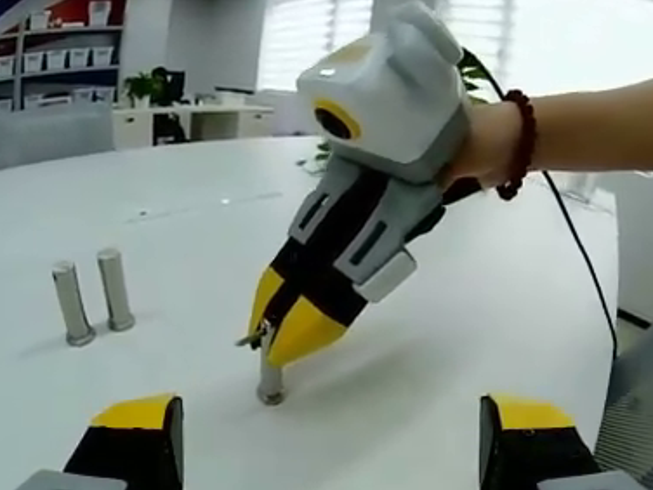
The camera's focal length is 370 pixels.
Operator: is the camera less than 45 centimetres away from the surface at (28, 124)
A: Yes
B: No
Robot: B
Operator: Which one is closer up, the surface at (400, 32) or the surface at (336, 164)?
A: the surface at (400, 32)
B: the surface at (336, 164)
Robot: A
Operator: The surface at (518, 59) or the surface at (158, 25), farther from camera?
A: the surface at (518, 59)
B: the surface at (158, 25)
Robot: B
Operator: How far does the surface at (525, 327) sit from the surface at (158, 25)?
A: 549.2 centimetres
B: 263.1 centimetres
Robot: A
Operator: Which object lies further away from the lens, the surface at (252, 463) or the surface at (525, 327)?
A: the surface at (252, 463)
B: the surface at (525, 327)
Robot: B
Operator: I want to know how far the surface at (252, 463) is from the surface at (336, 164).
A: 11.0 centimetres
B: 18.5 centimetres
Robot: B
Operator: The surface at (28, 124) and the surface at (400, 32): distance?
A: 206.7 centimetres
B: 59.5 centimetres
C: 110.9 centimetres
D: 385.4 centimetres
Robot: C
